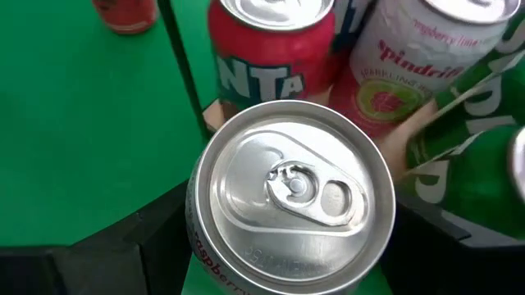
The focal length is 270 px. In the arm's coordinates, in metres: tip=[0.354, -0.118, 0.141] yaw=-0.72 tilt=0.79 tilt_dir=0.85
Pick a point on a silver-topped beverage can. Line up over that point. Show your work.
Silver-topped beverage can: pixel (292, 197)
Where the gripper would land: (286, 192)
Offset right in the picture ≈ -0.002 m
Offset up in the picture ≈ -0.010 m
Picture right, in the arm's axes = (cos(yaw), sin(yaw)) = (cos(-0.72), sin(-0.72)) = (0.752, -0.659)
Picture up, in the arm's axes = (-sin(yaw), cos(yaw)) = (0.659, 0.752)
Move = offset right * picture right + offset up * picture up = -0.002 * (0.752, -0.659) + (-0.010) * (0.659, 0.752) = (-0.008, -0.006) m
New position = tip + move = (0.354, -0.118) + (-0.008, -0.006) = (0.346, -0.124) m
Length of the move = sqrt((-0.008)^2 + (-0.006)^2) = 0.010 m
Already lined up (within 0.02 m)? 0.010 < 0.02, so yes
